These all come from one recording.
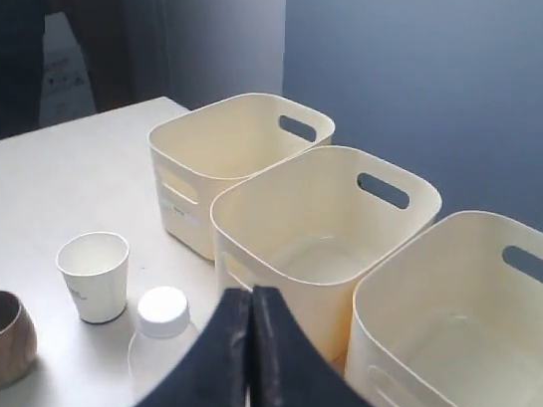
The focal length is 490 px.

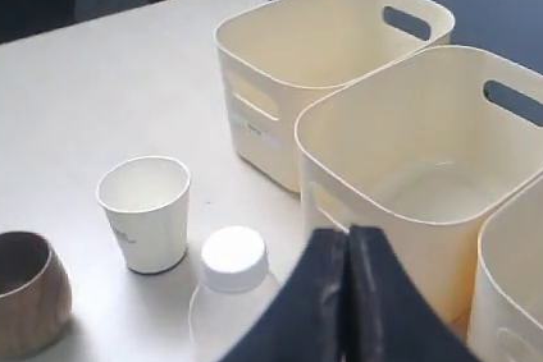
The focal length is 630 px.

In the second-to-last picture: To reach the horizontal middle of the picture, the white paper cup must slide right.
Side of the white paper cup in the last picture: left.
